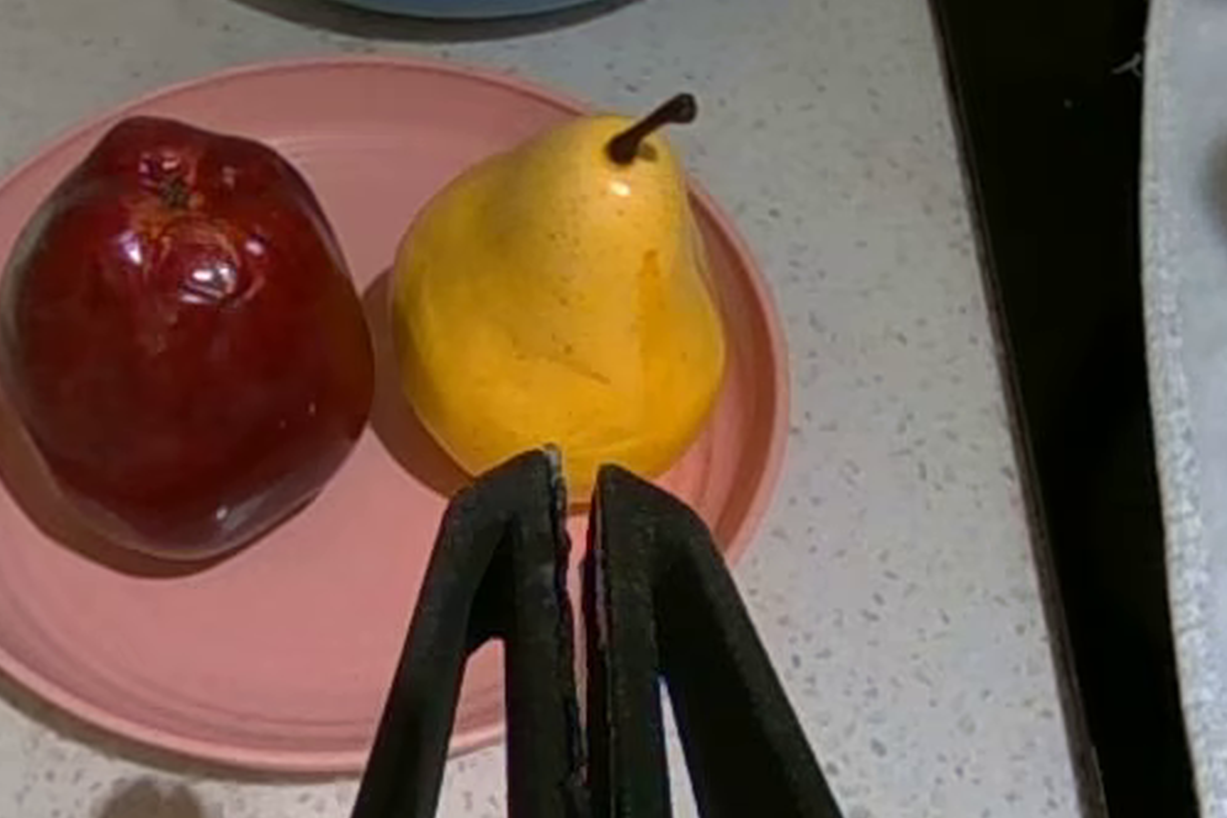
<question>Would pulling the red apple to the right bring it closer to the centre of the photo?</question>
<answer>yes</answer>
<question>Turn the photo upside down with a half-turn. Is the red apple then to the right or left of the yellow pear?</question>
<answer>right</answer>
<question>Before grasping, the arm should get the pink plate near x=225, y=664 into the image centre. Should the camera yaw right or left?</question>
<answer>left</answer>
